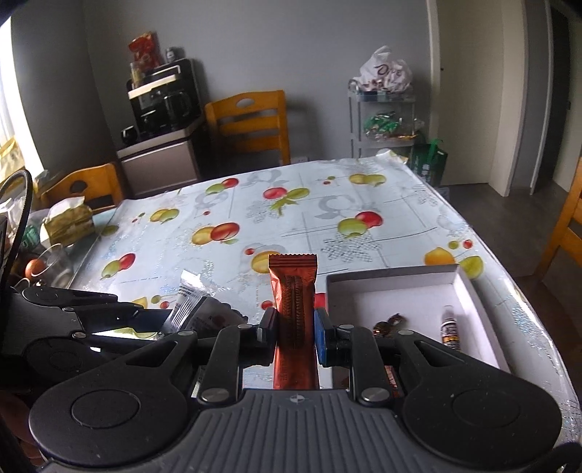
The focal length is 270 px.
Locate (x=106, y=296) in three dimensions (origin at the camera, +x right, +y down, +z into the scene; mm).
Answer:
(-153, 37, 175)

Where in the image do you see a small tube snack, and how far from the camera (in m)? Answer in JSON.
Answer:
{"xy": [450, 327], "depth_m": 0.275}

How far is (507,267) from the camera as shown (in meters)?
1.26

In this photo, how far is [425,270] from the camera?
13.33 inches

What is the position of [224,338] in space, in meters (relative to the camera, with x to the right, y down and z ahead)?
(-0.024, 0.029, 0.084)

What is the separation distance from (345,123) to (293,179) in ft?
3.27

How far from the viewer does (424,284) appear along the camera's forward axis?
34.7cm

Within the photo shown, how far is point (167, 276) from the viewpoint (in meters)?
0.44

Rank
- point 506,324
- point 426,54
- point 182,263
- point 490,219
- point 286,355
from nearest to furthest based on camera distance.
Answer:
point 286,355 < point 506,324 < point 182,263 < point 426,54 < point 490,219

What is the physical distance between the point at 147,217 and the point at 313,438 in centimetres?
70.6

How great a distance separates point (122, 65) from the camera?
1.03 m

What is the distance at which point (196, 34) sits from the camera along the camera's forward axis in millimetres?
1021

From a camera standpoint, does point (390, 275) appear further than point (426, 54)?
No

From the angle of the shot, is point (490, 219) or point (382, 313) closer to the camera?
point (382, 313)

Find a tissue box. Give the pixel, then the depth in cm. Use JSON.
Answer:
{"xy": [67, 222], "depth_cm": 51.7}

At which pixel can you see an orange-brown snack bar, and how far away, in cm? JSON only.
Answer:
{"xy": [294, 291], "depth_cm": 15.2}

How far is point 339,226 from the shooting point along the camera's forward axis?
19.15 inches

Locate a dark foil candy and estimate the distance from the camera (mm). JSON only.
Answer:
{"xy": [389, 323], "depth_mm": 309}

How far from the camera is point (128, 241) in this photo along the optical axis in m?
0.55

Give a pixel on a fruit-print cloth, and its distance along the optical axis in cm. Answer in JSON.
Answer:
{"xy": [291, 218], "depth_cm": 52.8}

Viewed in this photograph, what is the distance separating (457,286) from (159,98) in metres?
1.49

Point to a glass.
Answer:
(58, 262)

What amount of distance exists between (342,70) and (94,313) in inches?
60.39
